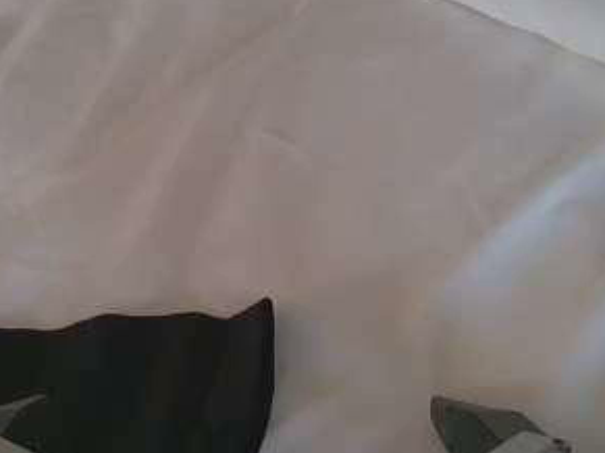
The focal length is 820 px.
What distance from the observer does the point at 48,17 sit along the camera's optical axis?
55.2 cm

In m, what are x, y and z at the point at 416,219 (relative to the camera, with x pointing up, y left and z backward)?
(0.002, -0.035, -0.262)

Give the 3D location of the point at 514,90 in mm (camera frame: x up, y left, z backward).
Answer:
(45, -69, -279)

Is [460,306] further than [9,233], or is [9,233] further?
[9,233]

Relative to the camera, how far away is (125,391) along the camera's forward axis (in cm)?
25.7

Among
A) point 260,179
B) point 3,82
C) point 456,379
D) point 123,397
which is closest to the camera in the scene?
point 456,379

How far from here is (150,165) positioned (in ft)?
1.171

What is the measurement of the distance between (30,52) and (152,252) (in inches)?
10.55

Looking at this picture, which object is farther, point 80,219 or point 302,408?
point 80,219

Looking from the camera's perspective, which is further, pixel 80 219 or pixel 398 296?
pixel 80 219

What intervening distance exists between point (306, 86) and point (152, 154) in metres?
0.076

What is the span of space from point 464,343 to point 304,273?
2.56 inches

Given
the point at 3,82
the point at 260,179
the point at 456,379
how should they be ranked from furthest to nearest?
the point at 3,82 > the point at 260,179 > the point at 456,379

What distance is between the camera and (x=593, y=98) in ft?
0.848

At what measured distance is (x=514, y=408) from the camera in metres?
0.201

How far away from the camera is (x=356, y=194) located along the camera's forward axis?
28.3 cm

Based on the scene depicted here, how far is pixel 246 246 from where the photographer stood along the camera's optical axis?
0.290 metres

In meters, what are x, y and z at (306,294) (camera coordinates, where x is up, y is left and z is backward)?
(-0.021, -0.001, -0.261)

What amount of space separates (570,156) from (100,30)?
1.091 ft

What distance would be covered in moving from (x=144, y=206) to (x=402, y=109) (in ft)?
0.370

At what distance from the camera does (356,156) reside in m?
0.298

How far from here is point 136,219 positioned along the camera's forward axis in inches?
13.10

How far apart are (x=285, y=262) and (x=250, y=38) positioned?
16.5cm
